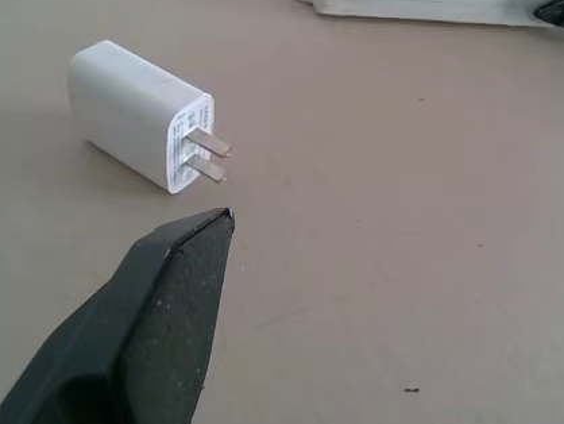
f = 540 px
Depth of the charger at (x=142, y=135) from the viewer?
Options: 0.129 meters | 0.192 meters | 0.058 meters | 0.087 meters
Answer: 0.192 meters
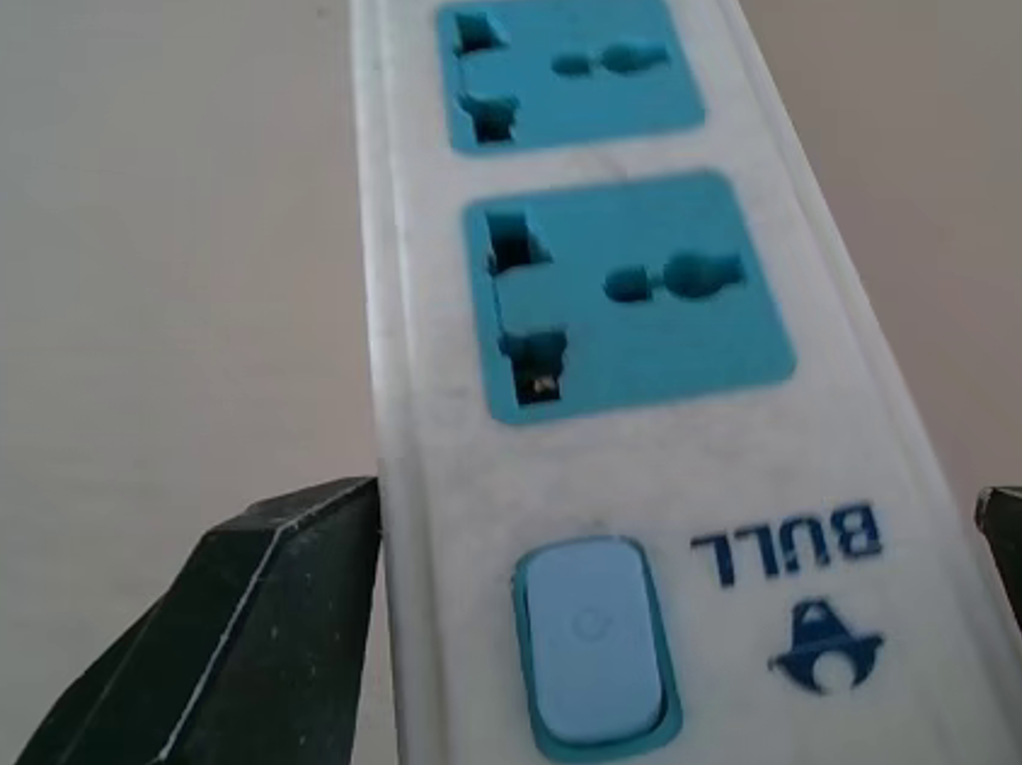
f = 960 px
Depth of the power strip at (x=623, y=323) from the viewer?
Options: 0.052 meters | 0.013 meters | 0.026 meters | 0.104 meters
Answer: 0.104 meters
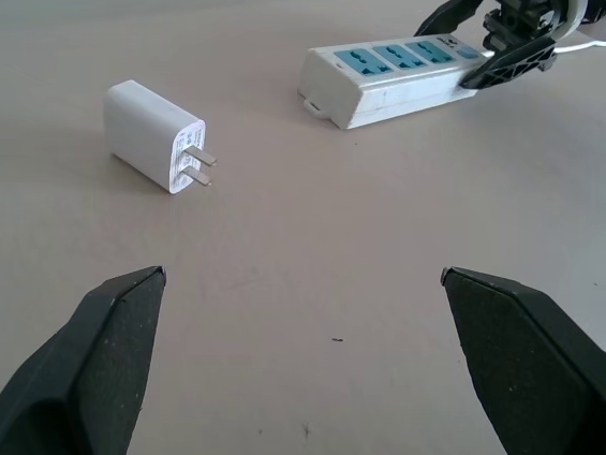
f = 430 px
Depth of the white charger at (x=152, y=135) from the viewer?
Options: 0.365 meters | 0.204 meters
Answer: 0.204 meters
